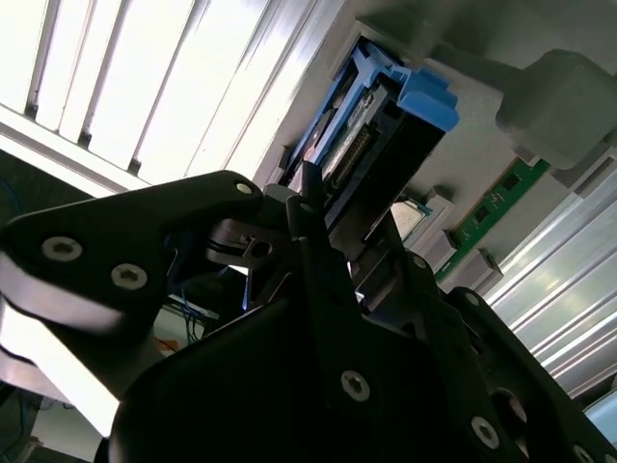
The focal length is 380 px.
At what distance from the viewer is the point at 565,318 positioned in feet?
1.13

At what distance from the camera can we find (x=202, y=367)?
2.53 inches

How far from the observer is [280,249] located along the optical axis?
11.2 cm

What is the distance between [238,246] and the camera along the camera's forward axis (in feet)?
0.36

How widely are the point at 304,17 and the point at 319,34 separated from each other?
1.3 centimetres

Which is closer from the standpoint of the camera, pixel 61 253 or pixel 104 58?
pixel 61 253

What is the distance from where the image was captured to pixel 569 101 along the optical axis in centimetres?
11.5

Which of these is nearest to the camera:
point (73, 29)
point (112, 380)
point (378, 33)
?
point (112, 380)

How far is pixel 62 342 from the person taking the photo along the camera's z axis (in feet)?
0.21

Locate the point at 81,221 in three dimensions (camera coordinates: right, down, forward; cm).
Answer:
(-4.5, -0.2, 7.5)

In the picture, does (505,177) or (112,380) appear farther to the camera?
(505,177)

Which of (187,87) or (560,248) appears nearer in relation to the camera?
(187,87)

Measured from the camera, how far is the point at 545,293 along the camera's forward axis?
330 millimetres

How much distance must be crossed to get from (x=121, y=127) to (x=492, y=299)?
334 millimetres

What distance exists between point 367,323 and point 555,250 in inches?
11.42

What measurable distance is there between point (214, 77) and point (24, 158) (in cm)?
16.5

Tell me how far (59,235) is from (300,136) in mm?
209

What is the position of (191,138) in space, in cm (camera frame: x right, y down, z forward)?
(-8.4, -6.6, 27.7)

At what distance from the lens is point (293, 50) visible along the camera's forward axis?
244 millimetres

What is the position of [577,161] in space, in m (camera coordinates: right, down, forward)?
(0.089, -0.022, 0.124)

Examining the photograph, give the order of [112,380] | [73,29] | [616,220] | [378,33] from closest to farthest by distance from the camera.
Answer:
[112,380]
[378,33]
[73,29]
[616,220]

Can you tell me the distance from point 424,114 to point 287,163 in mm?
147

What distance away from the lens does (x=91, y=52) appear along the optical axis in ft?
0.82
